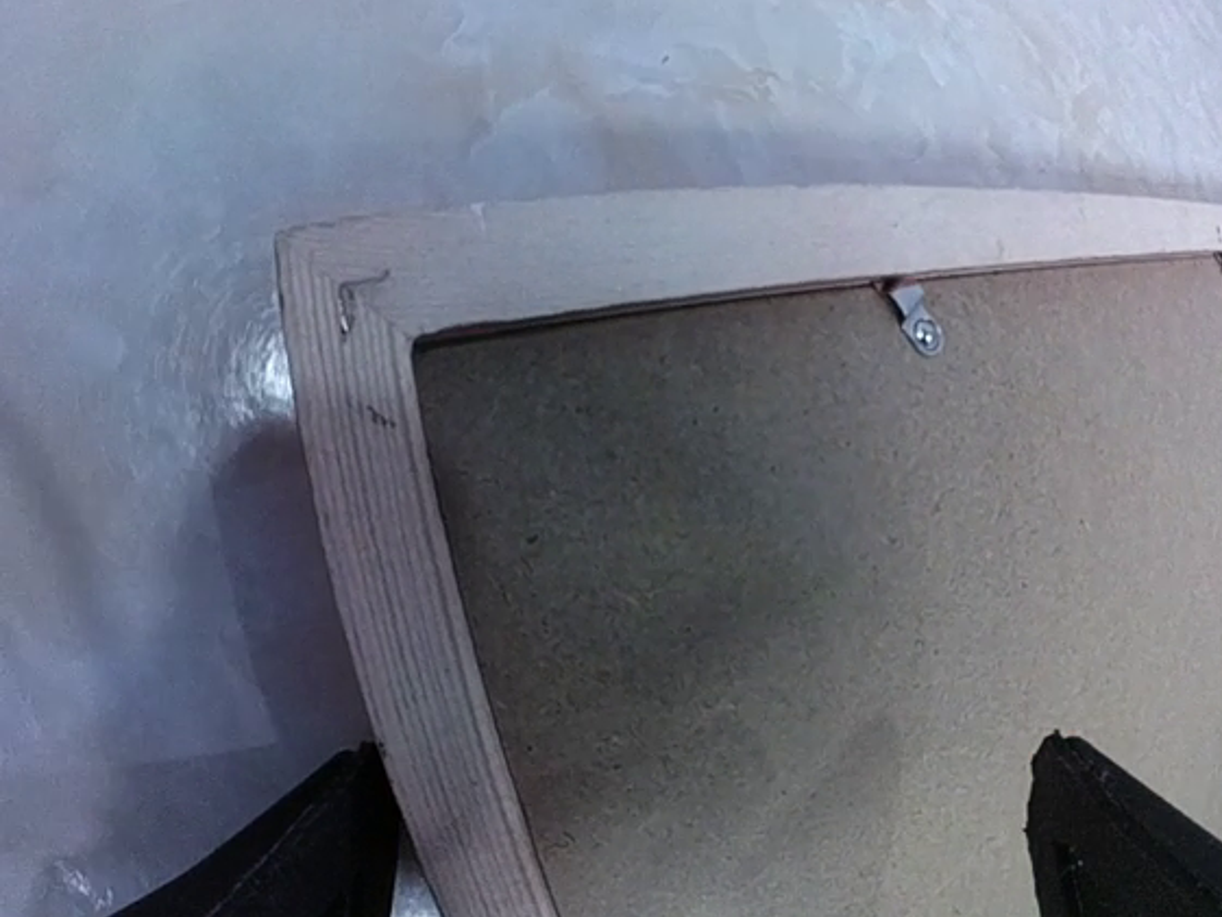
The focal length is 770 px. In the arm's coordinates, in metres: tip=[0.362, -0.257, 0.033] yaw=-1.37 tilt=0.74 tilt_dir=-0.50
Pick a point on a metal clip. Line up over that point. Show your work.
Metal clip: at (922, 329)
Going straight down, the gripper lands at: (636, 752)
Error right in the picture ~ 0.065 m
Error up in the picture ~ 0.073 m
Picture right, in the arm's axes = (cos(yaw), sin(yaw)) = (cos(-1.37), sin(-1.37)) = (0.199, -0.980)
Picture up, in the arm's axes = (-sin(yaw), cos(yaw)) = (0.980, 0.199)
Move = error right * picture right + error up * picture up = 0.065 * (0.199, -0.980) + 0.073 * (0.980, 0.199) = (0.084, -0.049) m
New position = tip + move = (0.362, -0.257) + (0.084, -0.049) = (0.446, -0.306) m
Length of the move = sqrt(0.084**2 + (-0.049)**2) = 0.097 m
Lined up before moving (within 0.02 m)? 0.097 >= 0.02, so no
